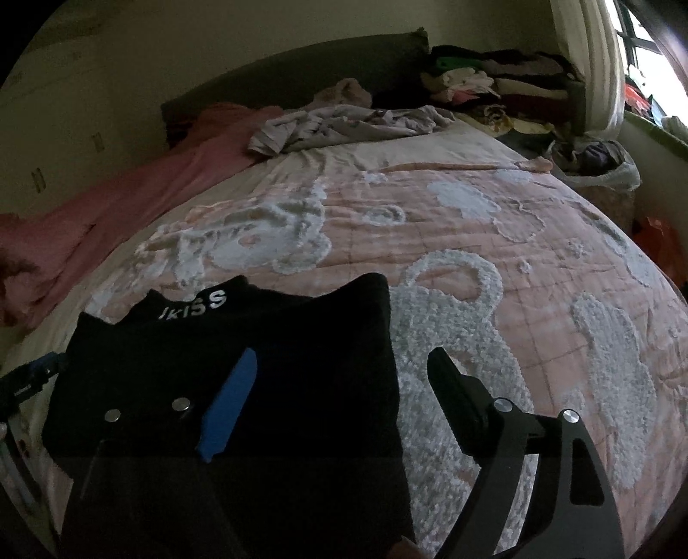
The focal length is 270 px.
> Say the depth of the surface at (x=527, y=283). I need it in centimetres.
20.1 cm
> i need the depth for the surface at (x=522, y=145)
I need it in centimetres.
100.9 cm
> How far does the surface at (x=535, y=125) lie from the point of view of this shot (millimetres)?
962 mm
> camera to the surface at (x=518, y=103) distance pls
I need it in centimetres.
94.8 cm
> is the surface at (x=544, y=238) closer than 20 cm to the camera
no
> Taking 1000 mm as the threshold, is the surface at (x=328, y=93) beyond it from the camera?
yes
